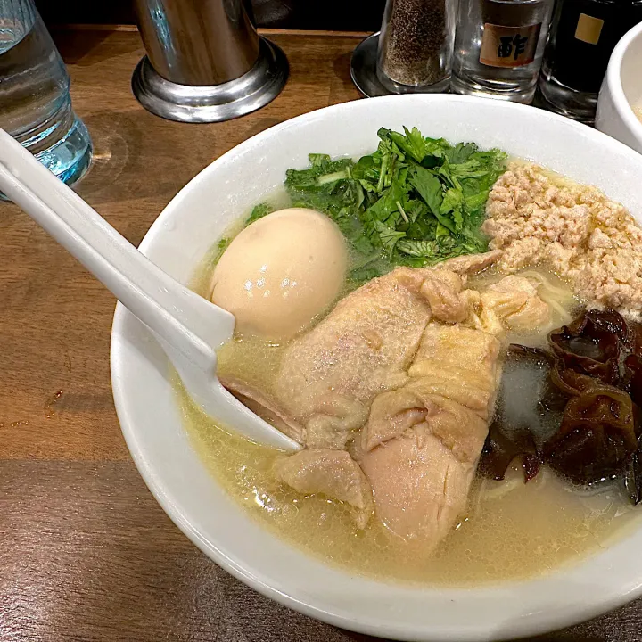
The green herb garnish seen at 401,199 has a depth from the camera of 23.5 cm.
The minced chicken topping seen at 570,238 and the green herb garnish seen at 401,199 are 5.6 cm apart.
In this image, the depth of the minced chicken topping seen at 570,238 is roughly 23.3 cm.
The camera's distance to point 45,338 is greater than its distance to point 148,358 by 4.2 cm.
Point 434,316 appears at a camera distance of 21.7 cm.
The photo places point 473,112 at a depth of 25.2 cm.
Point 434,316 and point 148,358 are 8.1 cm apart.
